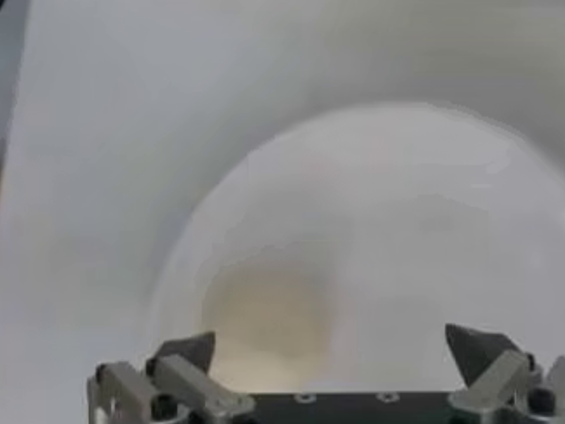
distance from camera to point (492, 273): 38cm
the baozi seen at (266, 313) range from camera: 37cm
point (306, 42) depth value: 37cm
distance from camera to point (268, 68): 37cm
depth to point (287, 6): 37cm
